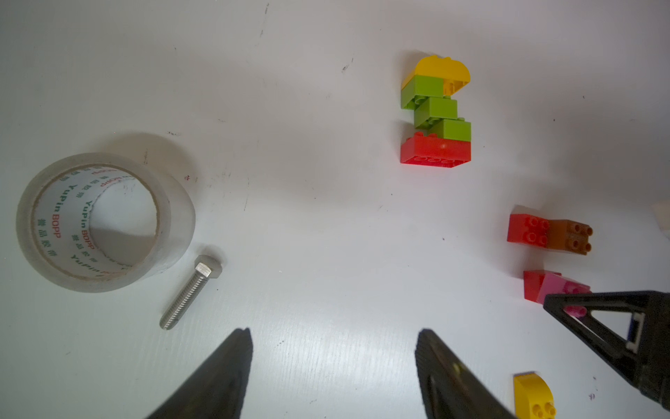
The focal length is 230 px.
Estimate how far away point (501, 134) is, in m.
0.287
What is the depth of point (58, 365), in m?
0.196
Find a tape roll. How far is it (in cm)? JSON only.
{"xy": [64, 254], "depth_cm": 17.5}
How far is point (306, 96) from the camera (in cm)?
24.7
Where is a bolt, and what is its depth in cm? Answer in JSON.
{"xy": [208, 266], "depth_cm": 20.2}
